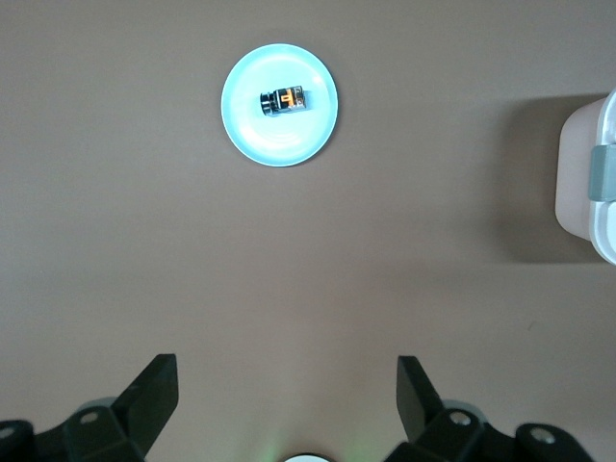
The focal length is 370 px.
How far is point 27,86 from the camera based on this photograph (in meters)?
0.632

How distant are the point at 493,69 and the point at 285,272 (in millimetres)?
458

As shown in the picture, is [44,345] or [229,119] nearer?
[229,119]

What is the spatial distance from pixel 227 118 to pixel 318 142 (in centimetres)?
15.0

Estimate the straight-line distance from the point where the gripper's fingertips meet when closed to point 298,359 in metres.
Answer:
0.531

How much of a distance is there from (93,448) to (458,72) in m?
0.629

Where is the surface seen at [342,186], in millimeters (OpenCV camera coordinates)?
(51, -80, 613)

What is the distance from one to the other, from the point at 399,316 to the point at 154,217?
459 millimetres

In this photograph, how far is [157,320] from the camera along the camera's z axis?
0.684 metres

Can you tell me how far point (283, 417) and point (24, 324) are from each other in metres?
0.527

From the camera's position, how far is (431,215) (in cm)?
60.7

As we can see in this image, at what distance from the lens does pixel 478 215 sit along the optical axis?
23.60 inches

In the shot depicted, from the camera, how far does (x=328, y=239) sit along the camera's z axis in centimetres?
62.9

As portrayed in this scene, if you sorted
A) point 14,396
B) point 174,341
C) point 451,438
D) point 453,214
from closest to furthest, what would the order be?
point 451,438
point 453,214
point 174,341
point 14,396

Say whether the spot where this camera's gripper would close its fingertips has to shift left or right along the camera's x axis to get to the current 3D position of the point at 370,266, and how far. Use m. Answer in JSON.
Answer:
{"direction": "right", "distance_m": 0.110}

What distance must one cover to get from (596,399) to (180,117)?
2.792 ft

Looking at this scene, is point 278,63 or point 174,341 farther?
point 174,341

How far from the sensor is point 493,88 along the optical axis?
1.855 feet

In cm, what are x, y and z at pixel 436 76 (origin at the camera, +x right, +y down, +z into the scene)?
(19.3, -24.4, 57.1)

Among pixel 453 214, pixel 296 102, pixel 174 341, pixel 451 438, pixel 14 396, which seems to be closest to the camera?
pixel 451 438

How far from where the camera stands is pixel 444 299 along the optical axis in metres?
0.628

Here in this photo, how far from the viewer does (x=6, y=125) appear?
64.8 cm

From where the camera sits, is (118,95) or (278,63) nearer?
(278,63)

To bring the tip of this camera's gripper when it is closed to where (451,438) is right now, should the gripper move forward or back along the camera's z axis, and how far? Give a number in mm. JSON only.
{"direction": "back", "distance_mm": 68}

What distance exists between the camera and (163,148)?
24.77 inches

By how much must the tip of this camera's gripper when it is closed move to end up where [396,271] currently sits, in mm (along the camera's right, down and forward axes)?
(153, 0, 463)

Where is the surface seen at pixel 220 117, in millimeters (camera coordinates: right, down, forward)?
(-148, -193, 613)
